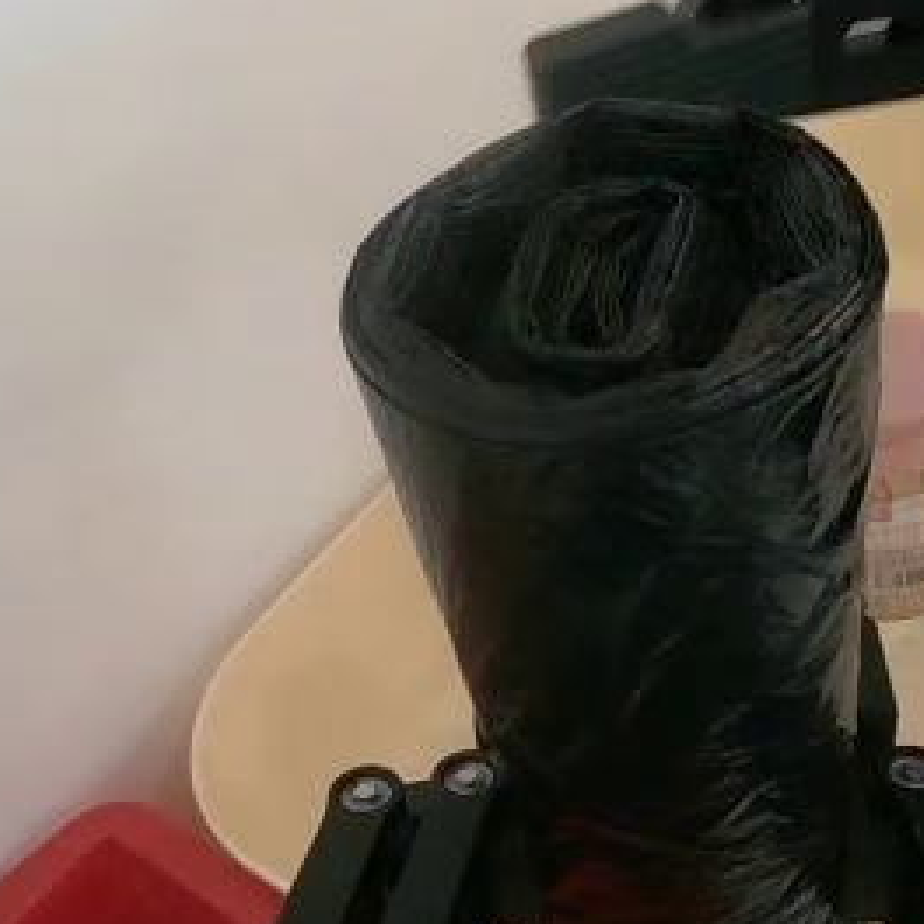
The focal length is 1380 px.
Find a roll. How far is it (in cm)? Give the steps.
Position in the image: (642, 561)
Endpoints: (414, 533), (862, 533)
Size in pixels = 862 − 414 = 448 px
Actual size ≈ 4.0 cm
Distance = focal length × actual size ÷ size in pixels = 1380 × 4.0 ÷ 448 = 12.3 cm
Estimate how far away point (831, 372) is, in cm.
10.9
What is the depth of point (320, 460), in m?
0.36
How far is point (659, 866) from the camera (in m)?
0.14
